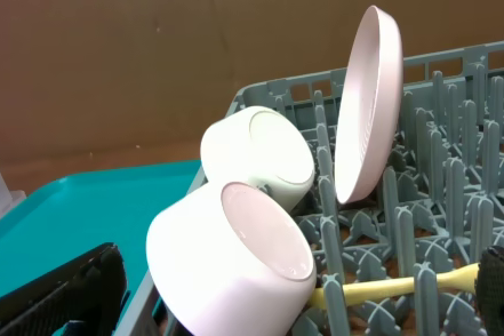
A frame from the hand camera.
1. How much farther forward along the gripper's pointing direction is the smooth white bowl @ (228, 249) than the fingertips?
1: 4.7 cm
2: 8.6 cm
2
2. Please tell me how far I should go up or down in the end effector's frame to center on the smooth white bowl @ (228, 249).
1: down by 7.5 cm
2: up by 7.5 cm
1
